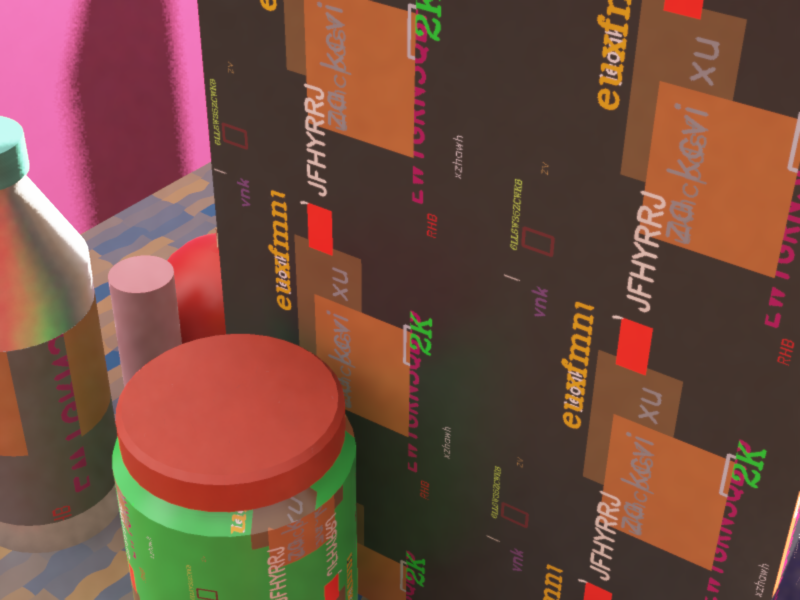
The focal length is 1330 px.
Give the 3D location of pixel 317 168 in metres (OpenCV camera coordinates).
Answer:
(-0.025, -0.039, 0.395)

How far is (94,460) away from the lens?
19.78 inches

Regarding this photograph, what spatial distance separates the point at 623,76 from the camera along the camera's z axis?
0.321 m

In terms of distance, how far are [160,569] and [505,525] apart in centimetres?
11.1

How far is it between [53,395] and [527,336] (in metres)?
0.185

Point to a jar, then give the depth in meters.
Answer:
(237, 474), 0.380 meters

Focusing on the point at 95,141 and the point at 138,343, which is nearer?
the point at 138,343

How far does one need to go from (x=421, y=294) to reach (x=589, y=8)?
112 millimetres

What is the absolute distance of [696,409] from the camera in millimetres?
361

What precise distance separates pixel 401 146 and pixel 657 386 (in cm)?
9.7

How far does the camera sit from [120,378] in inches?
23.53

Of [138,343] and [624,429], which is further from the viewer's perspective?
[138,343]

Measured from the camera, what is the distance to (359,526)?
0.474 metres

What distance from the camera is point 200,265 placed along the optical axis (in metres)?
0.572

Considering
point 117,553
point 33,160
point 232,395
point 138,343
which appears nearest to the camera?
point 232,395

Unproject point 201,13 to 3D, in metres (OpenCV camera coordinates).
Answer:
(-0.058, -0.084, 0.389)

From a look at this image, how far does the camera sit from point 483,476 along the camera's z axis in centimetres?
42.4

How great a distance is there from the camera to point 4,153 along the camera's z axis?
43.1cm
